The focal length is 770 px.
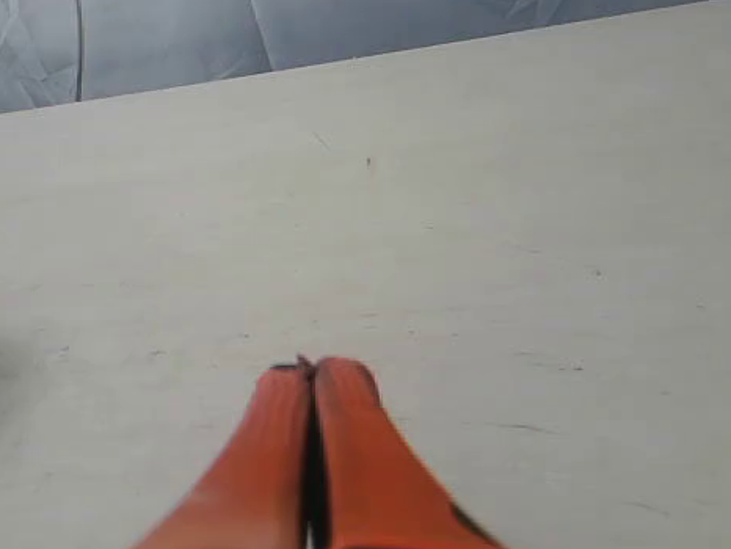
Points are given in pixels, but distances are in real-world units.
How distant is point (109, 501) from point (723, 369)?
27.0 cm

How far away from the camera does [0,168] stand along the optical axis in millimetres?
622

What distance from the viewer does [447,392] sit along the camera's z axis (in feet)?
1.175

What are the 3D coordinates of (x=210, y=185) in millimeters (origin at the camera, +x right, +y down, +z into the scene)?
(-109, -63, 539)

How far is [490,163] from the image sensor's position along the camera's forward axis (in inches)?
19.47

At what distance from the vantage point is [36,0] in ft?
2.389

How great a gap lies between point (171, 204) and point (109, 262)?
64mm

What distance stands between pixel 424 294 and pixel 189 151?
26.2 cm

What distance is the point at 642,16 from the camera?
0.613 m

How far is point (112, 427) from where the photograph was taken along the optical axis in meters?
0.378

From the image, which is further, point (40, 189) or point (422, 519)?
point (40, 189)

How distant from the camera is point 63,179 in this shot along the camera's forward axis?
1.925 feet

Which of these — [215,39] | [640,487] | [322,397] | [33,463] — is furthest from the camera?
[215,39]

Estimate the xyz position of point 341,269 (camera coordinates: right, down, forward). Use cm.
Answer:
(-1.4, -0.3, 44.0)

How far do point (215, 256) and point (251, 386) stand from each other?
117 millimetres

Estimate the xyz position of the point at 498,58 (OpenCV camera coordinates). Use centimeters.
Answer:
(10.4, -17.0, 60.6)

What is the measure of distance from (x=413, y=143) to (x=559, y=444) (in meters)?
0.263

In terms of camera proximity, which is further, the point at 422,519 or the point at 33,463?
the point at 33,463

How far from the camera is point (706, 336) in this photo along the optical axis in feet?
1.176

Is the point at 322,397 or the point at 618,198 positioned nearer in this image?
the point at 322,397

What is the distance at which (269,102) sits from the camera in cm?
62.5

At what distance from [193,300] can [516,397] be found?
0.192 m

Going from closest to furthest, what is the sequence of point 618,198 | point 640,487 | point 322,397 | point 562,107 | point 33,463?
point 322,397 → point 640,487 → point 33,463 → point 618,198 → point 562,107
